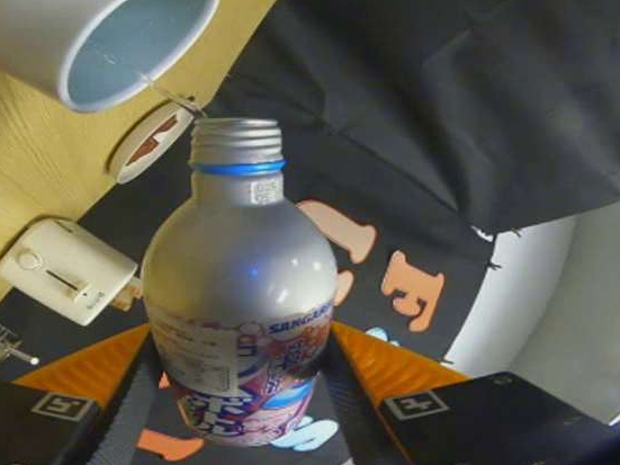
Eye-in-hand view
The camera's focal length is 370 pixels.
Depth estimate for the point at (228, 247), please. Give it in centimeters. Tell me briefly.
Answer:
In this image, the depth of the point at (228, 247) is roughly 9.2 cm.
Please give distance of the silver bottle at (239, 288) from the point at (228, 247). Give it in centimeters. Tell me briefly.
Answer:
Between the silver bottle at (239, 288) and the point at (228, 247), the distance is 1.2 cm.
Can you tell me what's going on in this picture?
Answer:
A gripper with orange fingers holds a silver metal bottle while a white cup is tipped above its open mouth, over a black surface decorated with letters.
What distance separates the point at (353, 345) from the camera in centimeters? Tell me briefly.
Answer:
Relative to the camera, the point at (353, 345) sits at a depth of 12.1 cm.
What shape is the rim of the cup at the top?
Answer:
Its rim is round, looking like an oval from this angle.
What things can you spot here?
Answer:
I can see a metal bottle, a white cup, a small toaster-like item, orange letters, black fabric and a gripper.
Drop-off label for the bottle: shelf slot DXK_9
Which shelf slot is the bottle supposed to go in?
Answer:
The bottle should go in shelf slot DXK_9.
